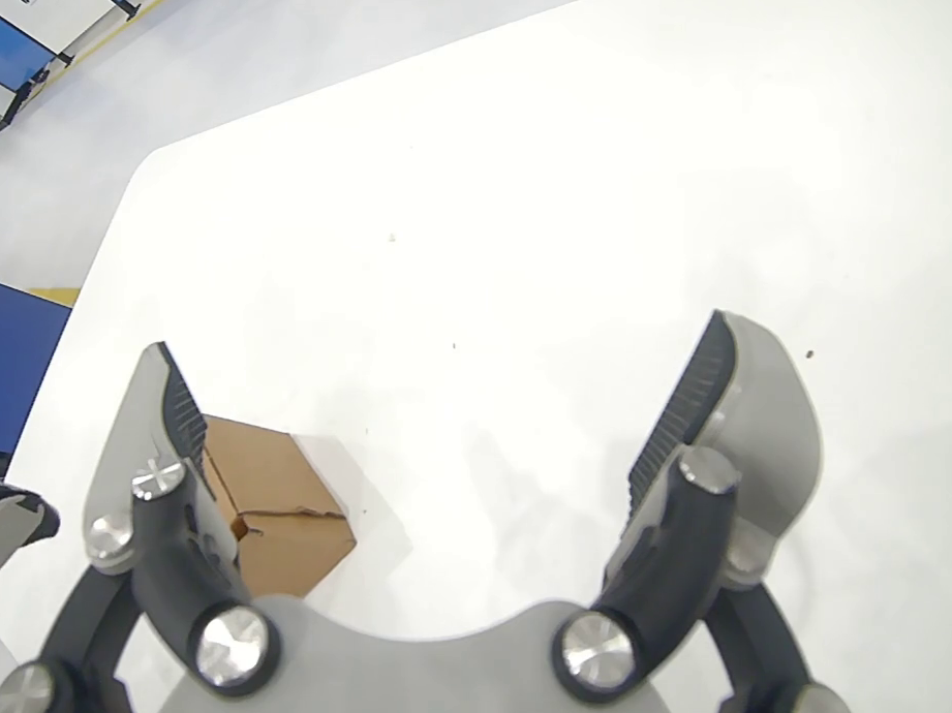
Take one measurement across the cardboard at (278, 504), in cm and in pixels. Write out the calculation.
Physical span ≈ 10.3 cm
Edges: (247, 424), (310, 588)
Span in pixels = √((310 - 247)² + (588 - 424)²) = 176 px
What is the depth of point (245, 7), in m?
2.578
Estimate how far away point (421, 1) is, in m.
1.725
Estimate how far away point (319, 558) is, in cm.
27.3
